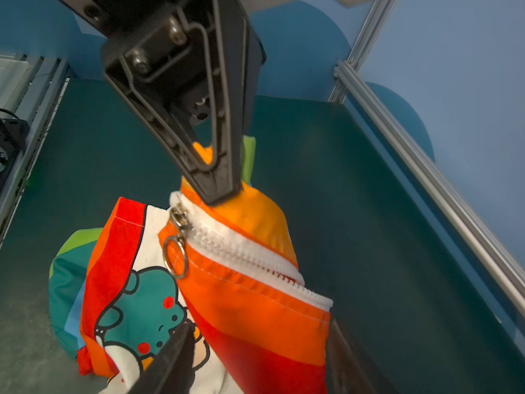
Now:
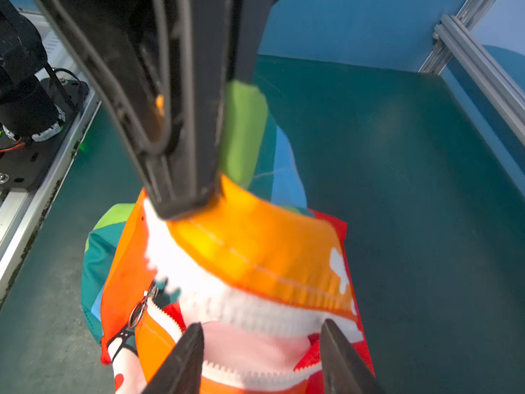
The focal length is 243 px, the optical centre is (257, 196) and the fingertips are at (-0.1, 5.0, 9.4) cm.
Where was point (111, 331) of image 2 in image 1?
[90, 340]
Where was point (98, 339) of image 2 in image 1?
[73, 354]
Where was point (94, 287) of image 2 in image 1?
[64, 308]
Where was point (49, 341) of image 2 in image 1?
[18, 370]
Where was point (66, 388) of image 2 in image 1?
out of view
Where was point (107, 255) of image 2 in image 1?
[74, 277]
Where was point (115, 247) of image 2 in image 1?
[84, 266]
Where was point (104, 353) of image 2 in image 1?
[83, 364]
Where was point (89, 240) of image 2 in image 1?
[54, 266]
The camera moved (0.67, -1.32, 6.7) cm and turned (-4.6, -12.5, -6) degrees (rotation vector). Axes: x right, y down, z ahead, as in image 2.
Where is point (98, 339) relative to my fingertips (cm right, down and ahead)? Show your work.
Match in image 1: (73, 354)
Lens distortion: small
Without the rotation = (73, 354) rotated by (4.6, 12.5, 6) degrees = (139, 296)
Shift in y = 296 - 339 = -43 px
Pixels from centre = 296 - 196 = 100 px
Depth = (focal length * move down - pixels from centre * move ahead) / shift = (243 * (-1.32) - 100 * 6.7) / (-43) = (-320.76 - 670) / (-43) = -990.76 / (-43) = 23.0 cm
Right of the camera: about -15.1 cm
Down from the camera: about 12.7 cm
Offset = (right, down, depth) - fingertips = (-15.1, 12.7, 23.0) - (-0.1, 5.0, 9.4) = (-15.0, 7.7, 13.6) cm
Would closing now pinch that exact spot? no
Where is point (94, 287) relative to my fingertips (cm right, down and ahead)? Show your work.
Match in image 1: (64, 308)
Lens distortion: small
Without the rotation = (64, 308) rotated by (4.6, 12.5, 6) degrees = (135, 258)
Shift in x = 135 - 94 = 41 px
Pixels from centre = 135 - 257 = -122 px
Depth = (focal length * move right - pixels from centre * move ahead) / shift = (243 * 0.67 - (-122) * 6.7) / 41 = (162.81 - (-817.4)) / 41 = 980.21 / 41 = 23.9 cm
Right of the camera: about -16.1 cm
Down from the camera: about 8.5 cm
Offset = (right, down, depth) - fingertips = (-16.1, 8.5, 23.9) - (-0.1, 5.0, 9.4) = (-16.0, 3.5, 14.5) cm
Would closing now pinch that exact spot? no
